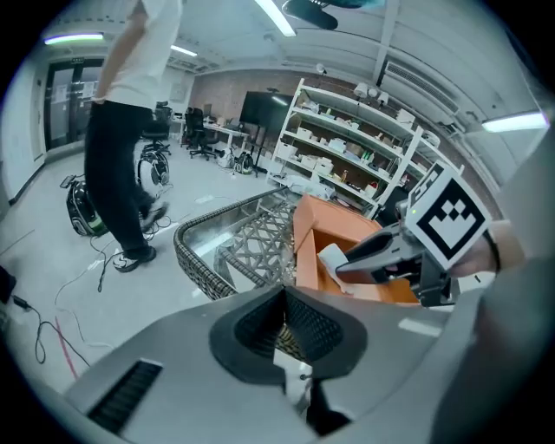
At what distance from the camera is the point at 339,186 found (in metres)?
2.423

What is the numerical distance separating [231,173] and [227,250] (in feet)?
7.948

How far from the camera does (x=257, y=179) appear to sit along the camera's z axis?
250.0 centimetres

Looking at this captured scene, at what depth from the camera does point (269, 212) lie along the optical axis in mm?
357

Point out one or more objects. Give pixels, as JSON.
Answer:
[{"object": "wicker-rimmed glass table", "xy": [204, 251]}]

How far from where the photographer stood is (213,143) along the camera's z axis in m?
2.538

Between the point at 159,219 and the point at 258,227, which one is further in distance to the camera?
the point at 159,219

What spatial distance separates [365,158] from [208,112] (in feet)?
12.753

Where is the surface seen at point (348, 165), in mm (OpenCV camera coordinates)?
(1279, -1039, 2190)

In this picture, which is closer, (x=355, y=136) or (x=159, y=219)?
(x=159, y=219)

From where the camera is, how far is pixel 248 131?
2.758m

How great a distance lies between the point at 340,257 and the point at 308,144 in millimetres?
2699

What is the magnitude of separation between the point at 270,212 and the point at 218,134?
13.030ft

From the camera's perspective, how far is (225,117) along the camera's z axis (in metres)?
2.872

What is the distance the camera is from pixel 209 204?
1.352 m

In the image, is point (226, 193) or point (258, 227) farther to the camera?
point (226, 193)

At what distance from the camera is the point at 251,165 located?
2520 mm

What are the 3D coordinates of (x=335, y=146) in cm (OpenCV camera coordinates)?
(82.8, -111.8, 172.7)
